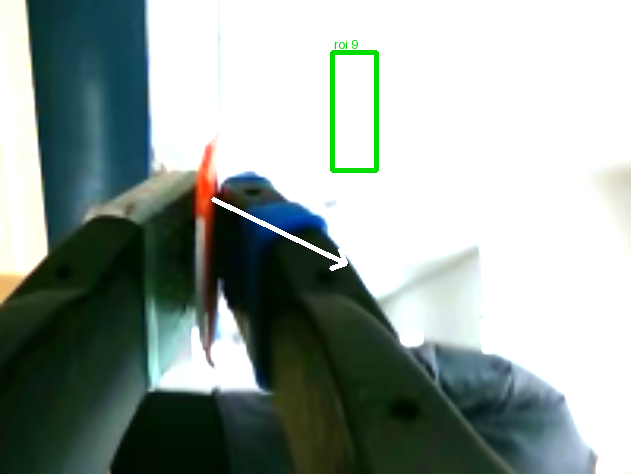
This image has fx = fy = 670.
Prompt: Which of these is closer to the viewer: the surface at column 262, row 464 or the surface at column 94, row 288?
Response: the surface at column 94, row 288

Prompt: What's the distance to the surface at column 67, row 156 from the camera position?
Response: 1.9 feet

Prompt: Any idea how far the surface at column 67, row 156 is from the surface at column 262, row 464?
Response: 2.7 feet

